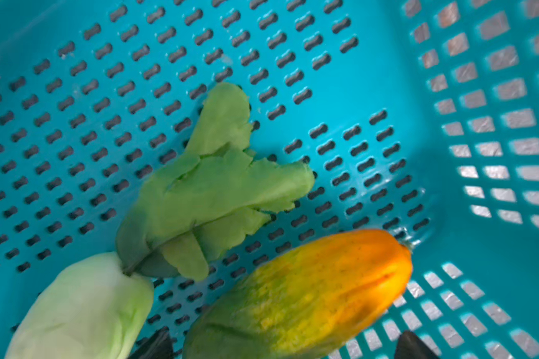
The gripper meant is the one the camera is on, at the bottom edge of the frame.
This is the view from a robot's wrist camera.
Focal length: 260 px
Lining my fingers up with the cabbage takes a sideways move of 95 mm to the left.
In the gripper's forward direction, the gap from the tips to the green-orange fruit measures 25 mm.
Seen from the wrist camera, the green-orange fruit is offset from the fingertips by 9 mm to the right.
